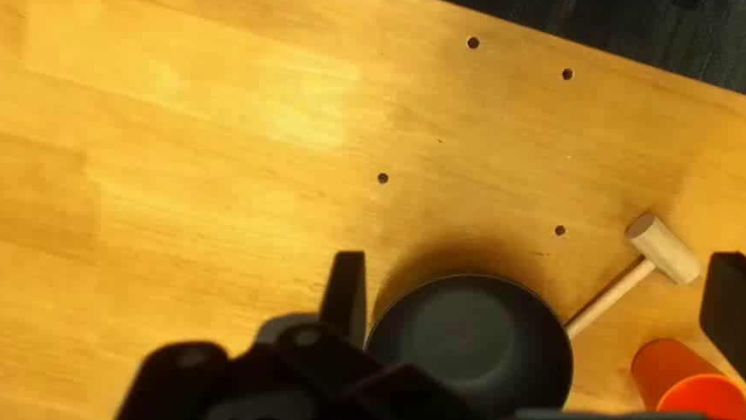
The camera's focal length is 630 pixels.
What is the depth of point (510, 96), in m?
0.514
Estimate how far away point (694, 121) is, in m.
0.519
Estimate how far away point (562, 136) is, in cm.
52.3
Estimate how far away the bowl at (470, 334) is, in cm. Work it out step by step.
Real size ≈ 15.7 cm
Edge pixels: (400, 299), (570, 382)
Size in pixels = √((570 − 400)² + (382 − 299)²) = 189 px
Depth = focal length × real size / size in pixels = 630 × 15.7 / 189 = 52.3 cm
